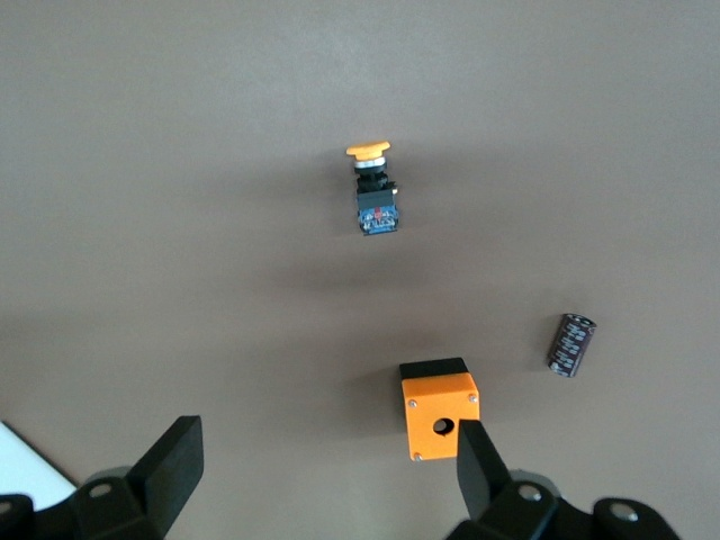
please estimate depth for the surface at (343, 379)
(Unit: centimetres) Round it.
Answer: 48 cm
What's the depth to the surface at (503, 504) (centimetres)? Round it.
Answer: 10 cm
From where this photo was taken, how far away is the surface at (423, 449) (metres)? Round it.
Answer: 0.44 m
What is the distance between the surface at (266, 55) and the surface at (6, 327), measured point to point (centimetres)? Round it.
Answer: 39 cm
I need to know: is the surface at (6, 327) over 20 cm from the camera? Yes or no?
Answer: yes
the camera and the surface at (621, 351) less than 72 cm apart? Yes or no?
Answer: yes
